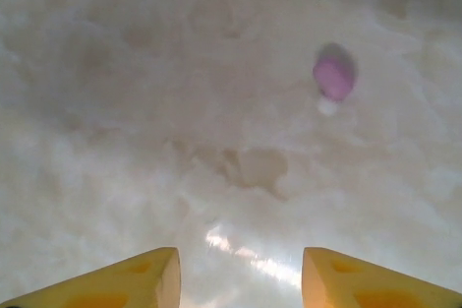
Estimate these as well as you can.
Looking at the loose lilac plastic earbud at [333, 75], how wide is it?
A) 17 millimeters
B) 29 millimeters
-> A
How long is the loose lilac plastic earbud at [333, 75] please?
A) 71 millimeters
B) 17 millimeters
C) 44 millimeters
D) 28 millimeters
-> D
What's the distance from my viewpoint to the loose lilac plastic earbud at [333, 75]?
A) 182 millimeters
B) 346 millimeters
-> A
